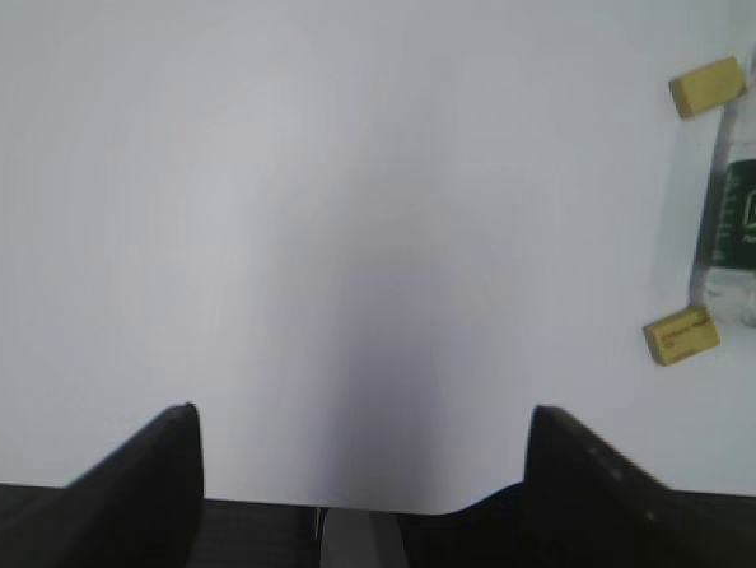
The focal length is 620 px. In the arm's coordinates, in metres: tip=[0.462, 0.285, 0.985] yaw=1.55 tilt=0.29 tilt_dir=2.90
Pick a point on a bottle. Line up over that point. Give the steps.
Bottle: at (728, 285)
Spot straight below the gripper: (327, 311)
Gap right in the image ≈ 0.197 m
Gap up in the image ≈ 0.017 m
Image right, in the arm's axes = (cos(yaw), sin(yaw)) = (cos(1.55), sin(1.55)) = (0.021, 1.000)
Image up, in the arm's axes = (-sin(yaw), cos(yaw)) = (-1.000, 0.021)
Move = gap right · image right + gap up · image up = 0.197 · (0.021, 1.000) + 0.017 · (-1.000, 0.021) = (-0.013, 0.197) m
New position = tip + move = (0.462, 0.285) + (-0.013, 0.197) = (0.449, 0.482) m
Length of the move = √((-0.013)² + 0.197²) = 0.197 m
Lined up before moving (within 0.02 m)? 0.197 ≥ 0.02, so no
